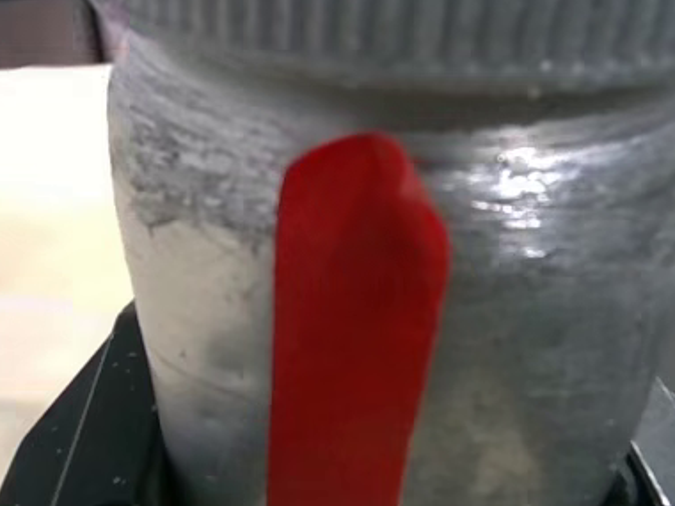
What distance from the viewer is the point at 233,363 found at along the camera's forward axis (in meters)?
0.054

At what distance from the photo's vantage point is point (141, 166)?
0.057m

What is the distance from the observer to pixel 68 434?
63 mm

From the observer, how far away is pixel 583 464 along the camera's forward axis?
5.8 centimetres

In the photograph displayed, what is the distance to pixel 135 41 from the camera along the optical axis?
2.26 inches

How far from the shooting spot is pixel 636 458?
6.4cm

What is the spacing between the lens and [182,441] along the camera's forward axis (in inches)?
2.38

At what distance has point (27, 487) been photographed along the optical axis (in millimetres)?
59

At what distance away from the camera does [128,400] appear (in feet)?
0.219

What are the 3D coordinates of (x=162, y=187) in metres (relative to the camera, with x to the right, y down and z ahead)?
(-0.014, -0.005, 0.056)
